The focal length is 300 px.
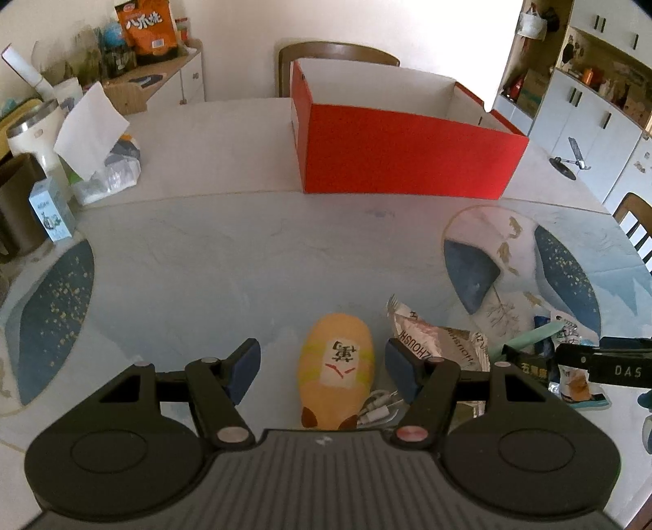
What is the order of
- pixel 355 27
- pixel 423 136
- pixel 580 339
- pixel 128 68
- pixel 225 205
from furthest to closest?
pixel 355 27, pixel 128 68, pixel 225 205, pixel 423 136, pixel 580 339

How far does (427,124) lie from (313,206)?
0.149 meters

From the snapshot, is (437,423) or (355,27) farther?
(355,27)

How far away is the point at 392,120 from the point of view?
0.265 meters

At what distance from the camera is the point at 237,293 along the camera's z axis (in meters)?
0.246

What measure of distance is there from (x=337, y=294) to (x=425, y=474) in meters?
0.209

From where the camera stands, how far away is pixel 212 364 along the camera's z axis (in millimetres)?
97

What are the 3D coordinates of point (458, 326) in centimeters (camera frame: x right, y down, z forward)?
(11.8, 4.7, 24.5)

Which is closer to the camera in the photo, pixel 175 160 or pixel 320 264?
pixel 320 264

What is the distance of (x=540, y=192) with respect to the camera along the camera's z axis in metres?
0.422

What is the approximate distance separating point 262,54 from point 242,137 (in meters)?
0.800

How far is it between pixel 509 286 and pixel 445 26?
46.57 inches

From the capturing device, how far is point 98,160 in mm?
277

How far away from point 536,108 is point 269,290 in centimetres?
288.3

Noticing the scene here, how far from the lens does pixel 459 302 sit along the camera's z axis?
26.1 centimetres

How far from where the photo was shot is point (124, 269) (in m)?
0.247

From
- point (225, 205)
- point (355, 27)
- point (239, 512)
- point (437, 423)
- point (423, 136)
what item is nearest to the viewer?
point (239, 512)

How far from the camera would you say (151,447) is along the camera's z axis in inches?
1.95

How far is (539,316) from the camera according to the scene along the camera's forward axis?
25.8cm

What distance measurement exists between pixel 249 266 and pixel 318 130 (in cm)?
14.4

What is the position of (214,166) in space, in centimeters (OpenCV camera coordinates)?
(-13.8, -13.5, 35.7)

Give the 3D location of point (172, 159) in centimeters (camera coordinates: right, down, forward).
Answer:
(-20.8, -15.5, 36.5)

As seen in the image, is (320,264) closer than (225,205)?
Yes
